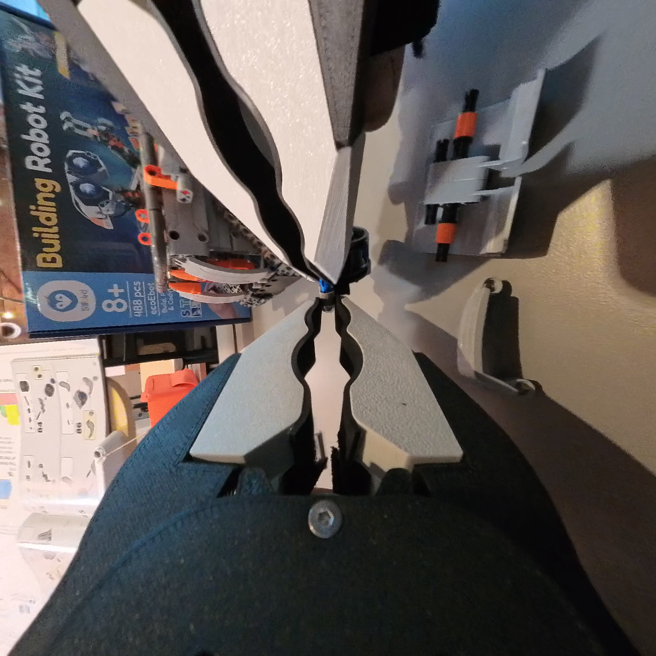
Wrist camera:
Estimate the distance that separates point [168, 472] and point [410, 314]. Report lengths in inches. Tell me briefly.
It's about 5.0 in.
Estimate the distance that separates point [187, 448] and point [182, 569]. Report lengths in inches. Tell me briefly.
It's about 1.0 in.
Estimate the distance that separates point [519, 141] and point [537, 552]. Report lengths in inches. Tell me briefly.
It's about 4.4 in.
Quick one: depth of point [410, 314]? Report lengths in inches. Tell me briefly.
I'd say 6.0 in.
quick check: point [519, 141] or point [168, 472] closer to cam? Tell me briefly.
Point [168, 472] is nearer the lens.
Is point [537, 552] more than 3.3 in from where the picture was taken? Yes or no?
no
